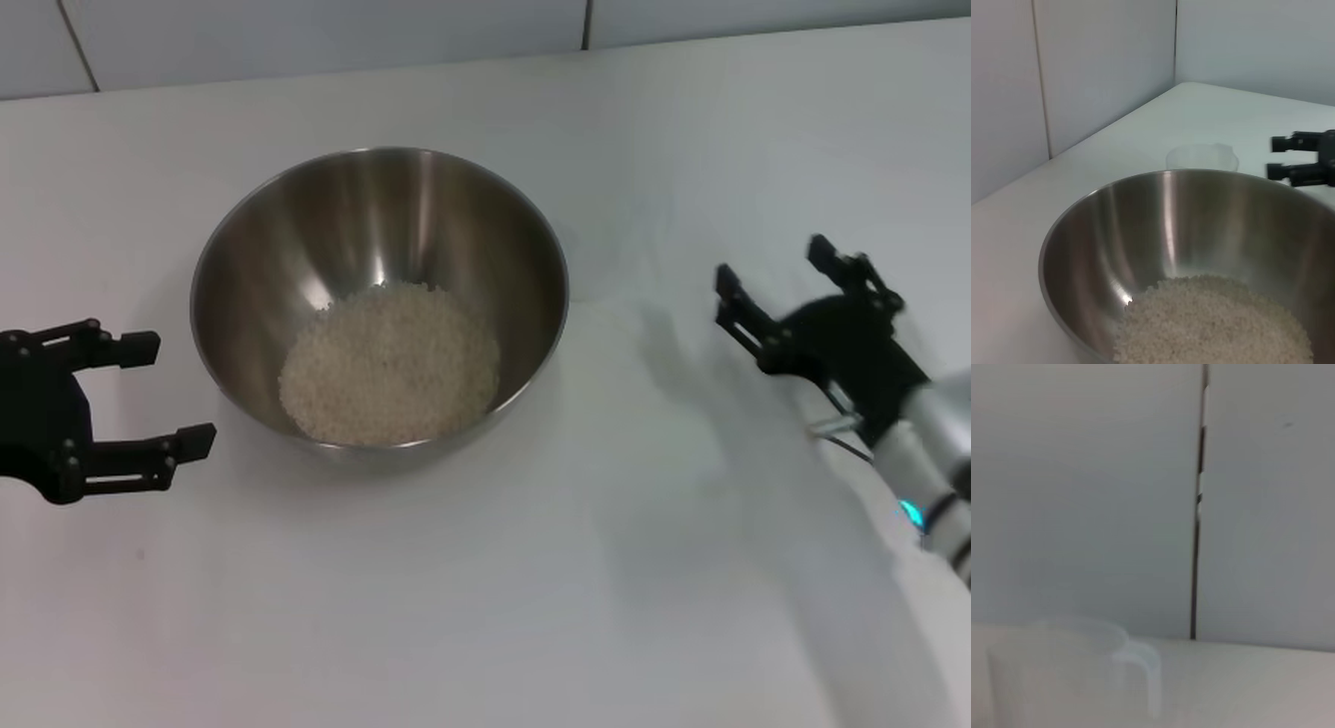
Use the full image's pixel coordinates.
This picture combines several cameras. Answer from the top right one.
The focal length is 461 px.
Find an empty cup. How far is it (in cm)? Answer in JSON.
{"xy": [1202, 158], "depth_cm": 61.1}
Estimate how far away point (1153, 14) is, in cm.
75.6
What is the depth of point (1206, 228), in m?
0.405
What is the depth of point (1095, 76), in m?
0.640
